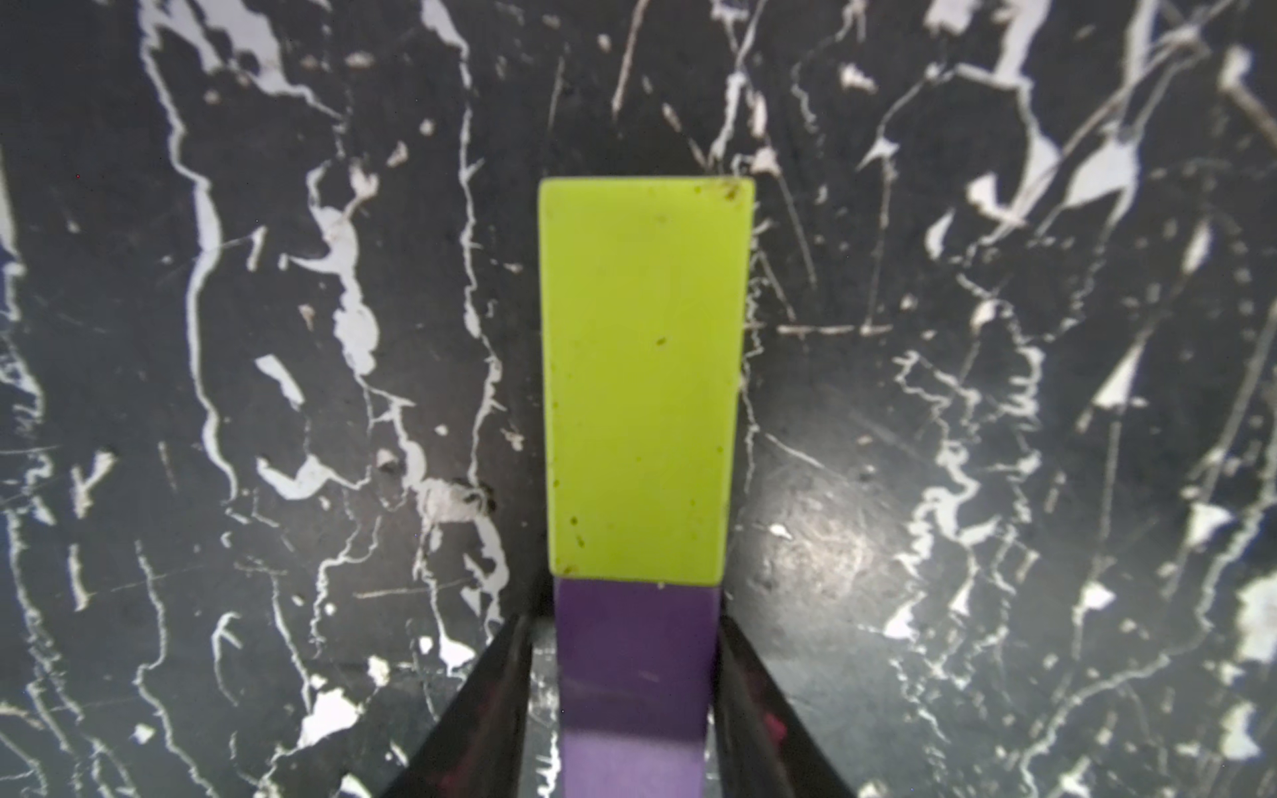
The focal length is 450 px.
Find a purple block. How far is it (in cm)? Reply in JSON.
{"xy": [636, 630], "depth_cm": 8.0}
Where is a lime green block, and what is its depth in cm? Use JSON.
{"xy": [645, 242], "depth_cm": 6.2}
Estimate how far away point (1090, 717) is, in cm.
9.4
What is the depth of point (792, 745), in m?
0.06
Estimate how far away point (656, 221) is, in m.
0.06
